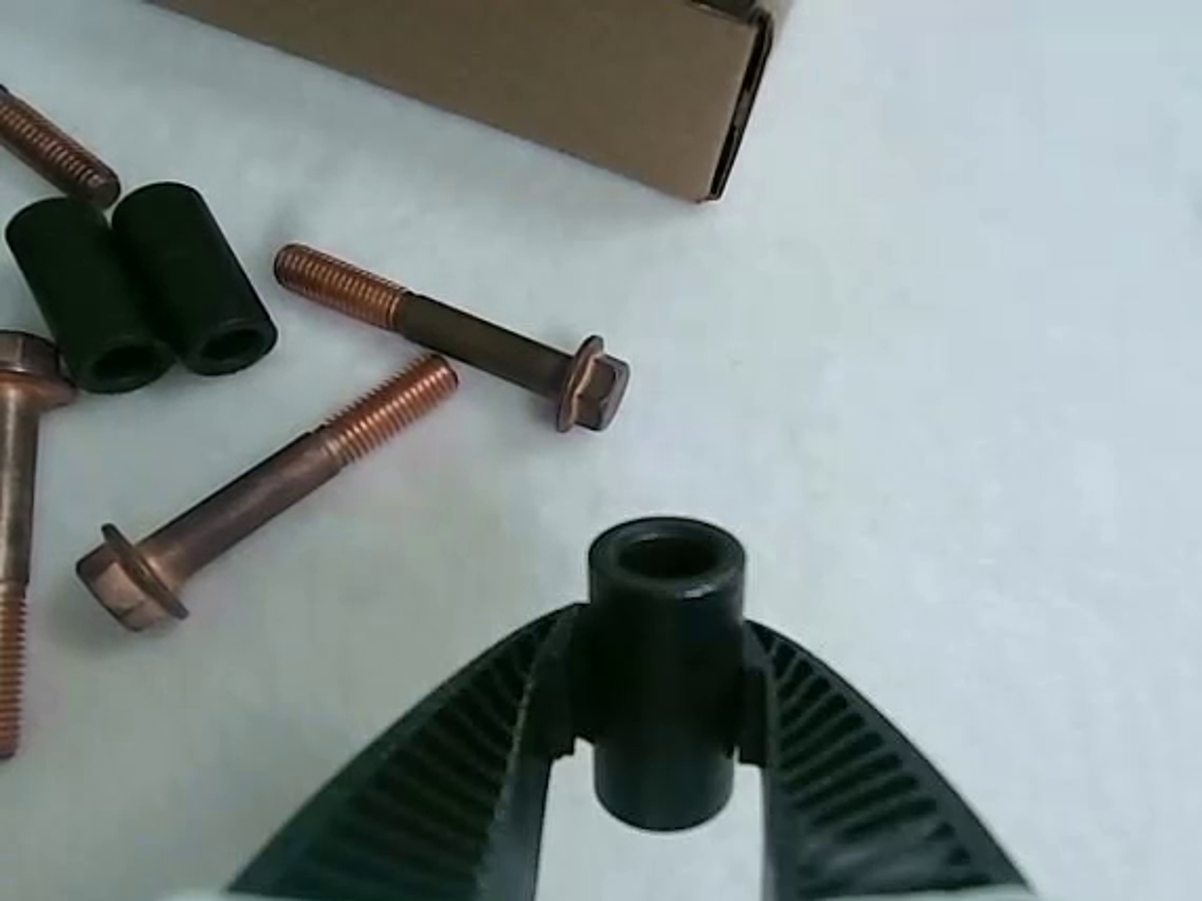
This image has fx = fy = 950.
Not the length, the width: how wide is the sleeve? Tell me briefly.
Around 22 mm across.
From the camera, how far is the sleeve? Tell me briefly.
Depth: 118 mm.
What's the overall length of the sleeve? Tell me briefly.
Somewhere around 44 mm.
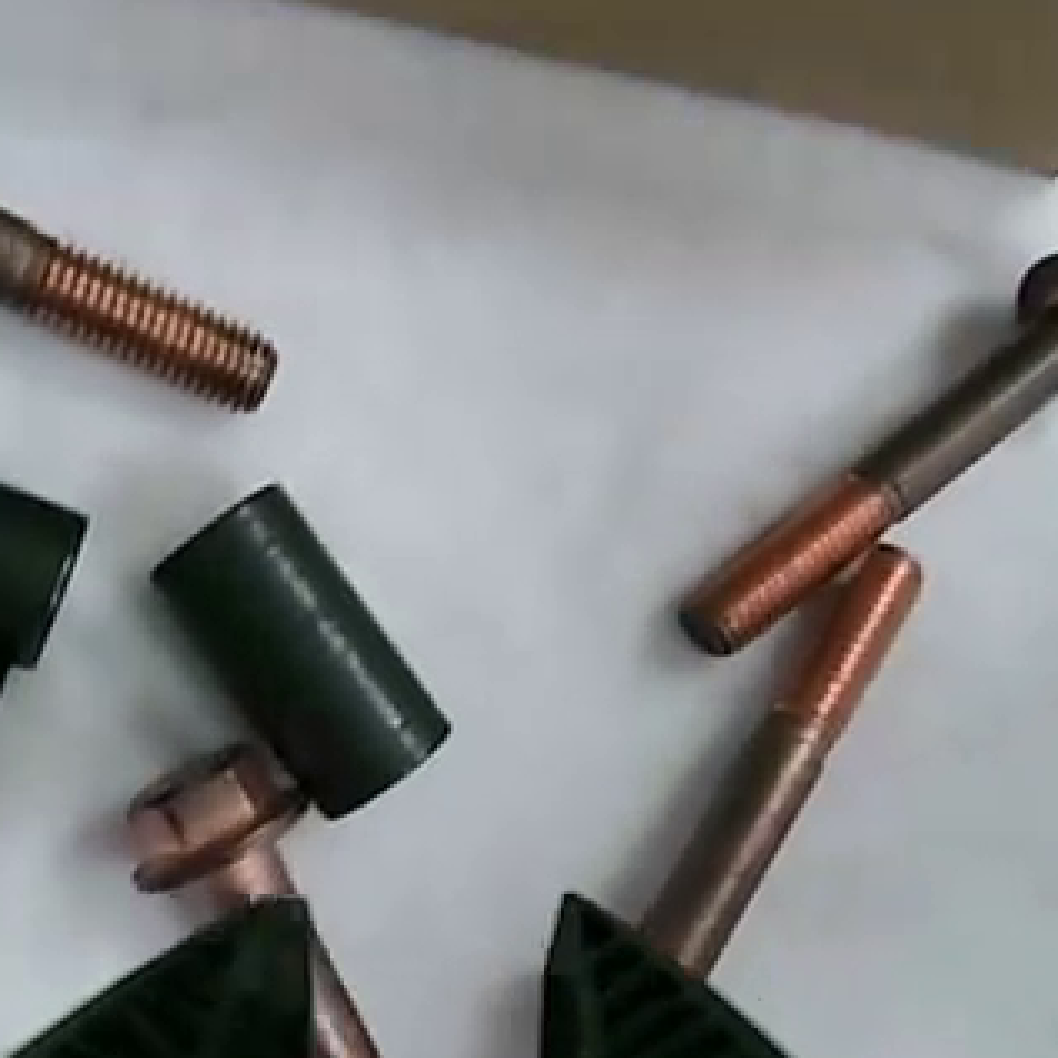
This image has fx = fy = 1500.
Not the length, the width: how wide is the black sleeve? Tell me briefly.
Around 18 mm across.
From the camera, how far is the black sleeve? Tell me briefly.
Depth: 163 mm.
What's the overall length of the black sleeve? Tell me briefly.
Somewhere around 34 mm.
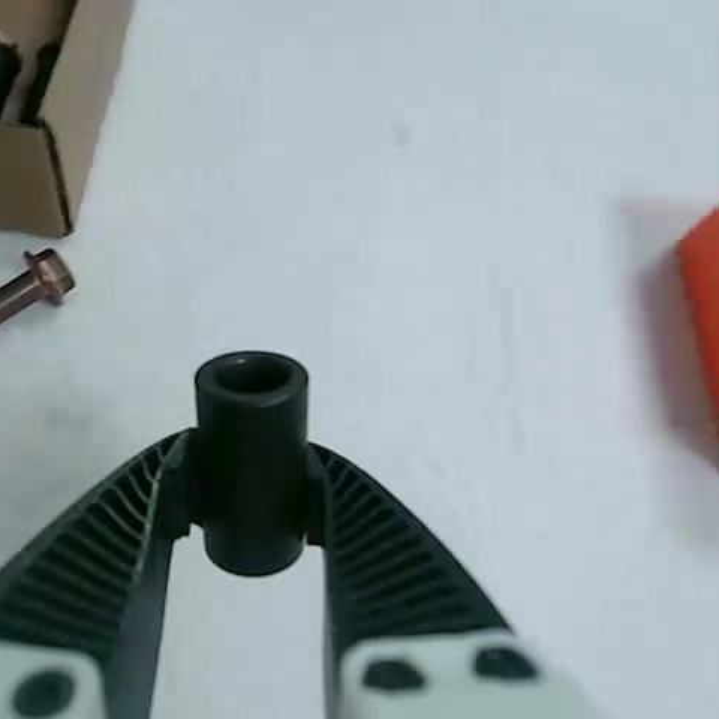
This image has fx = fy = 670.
Not the length, the width: how wide is the upright black sleeve? Tell me briefly.
Around 22 mm across.
From the camera, how far is the upright black sleeve? Tell me briefly.
Depth: 116 mm.
What's the overall length of the upright black sleeve? Tell me briefly.
Somewhere around 44 mm.
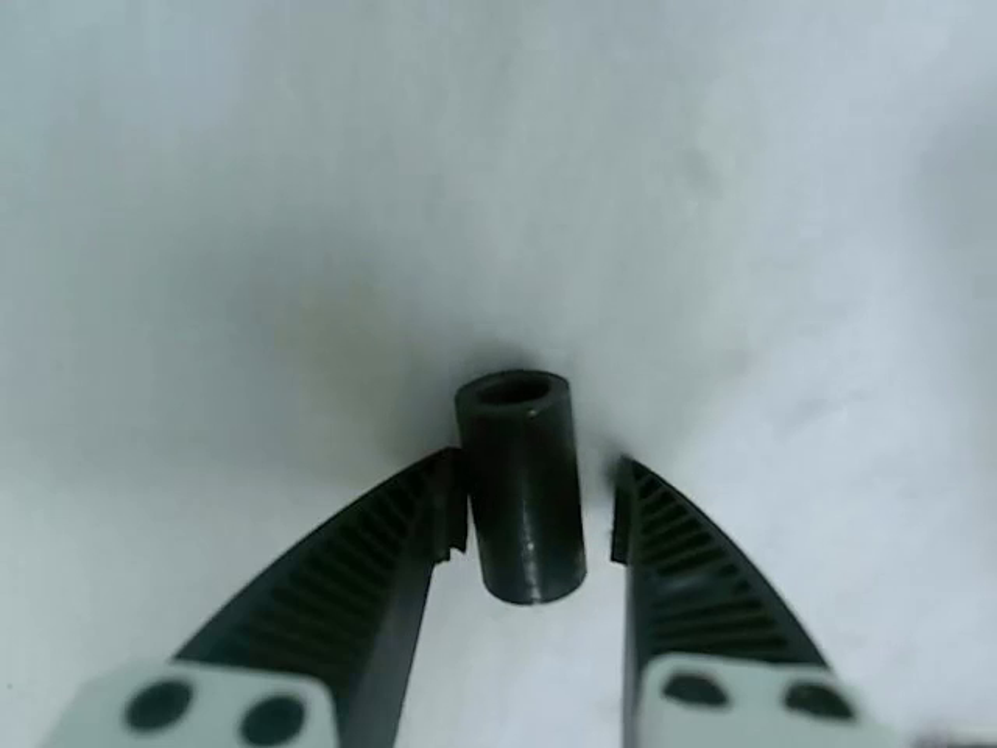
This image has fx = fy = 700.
From the camera, how far is the black sleeve? Tell me briefly.
Depth: 122 mm.
